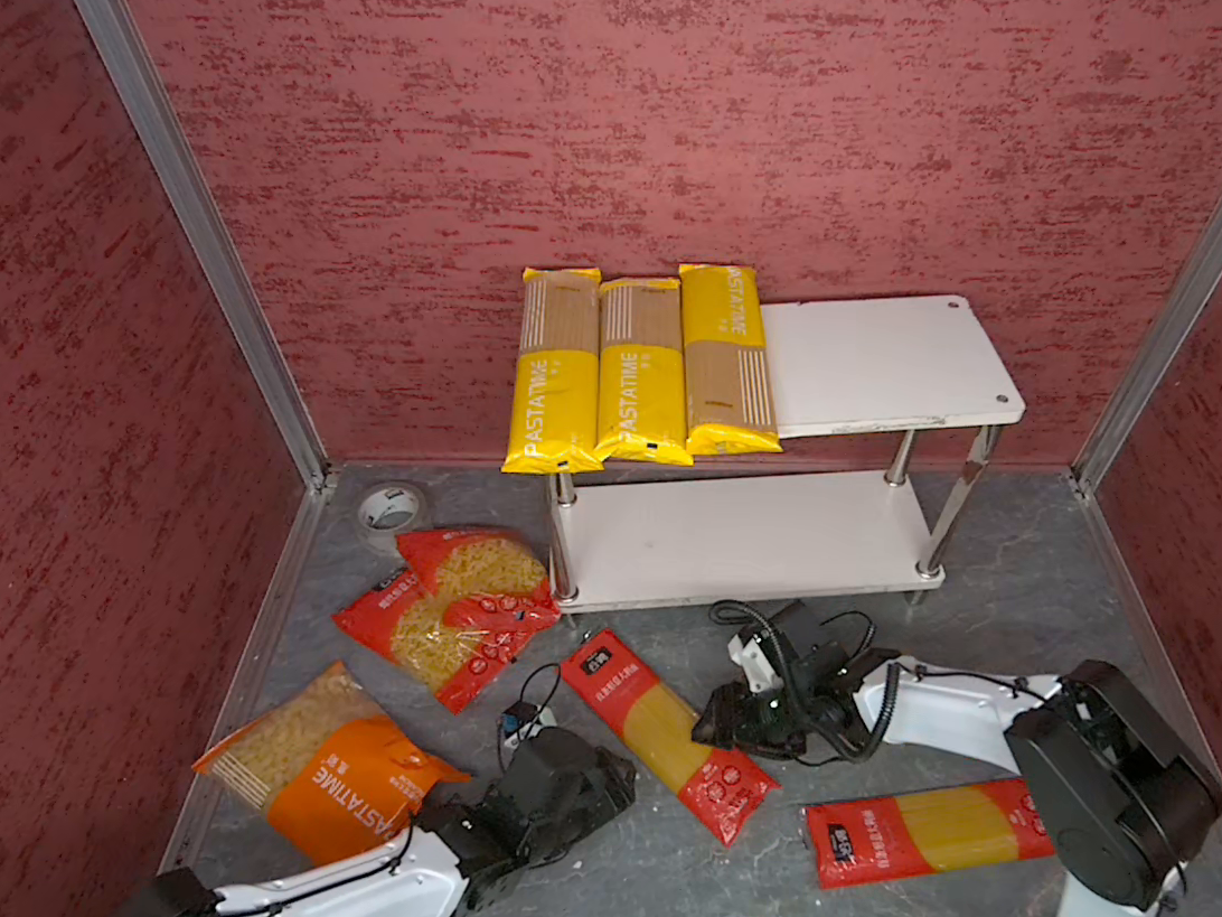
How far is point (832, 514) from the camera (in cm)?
111.1
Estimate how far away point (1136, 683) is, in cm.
100.9
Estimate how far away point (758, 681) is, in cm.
86.3
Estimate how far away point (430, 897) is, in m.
0.58
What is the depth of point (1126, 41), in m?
0.81
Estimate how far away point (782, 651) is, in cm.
76.9
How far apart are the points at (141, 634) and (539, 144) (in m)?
0.68
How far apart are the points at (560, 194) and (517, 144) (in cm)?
7.0
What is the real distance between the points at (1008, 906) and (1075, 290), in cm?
74.5
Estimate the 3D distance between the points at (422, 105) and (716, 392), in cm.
44.1
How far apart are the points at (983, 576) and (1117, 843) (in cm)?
66.0
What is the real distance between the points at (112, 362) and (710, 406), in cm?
60.7
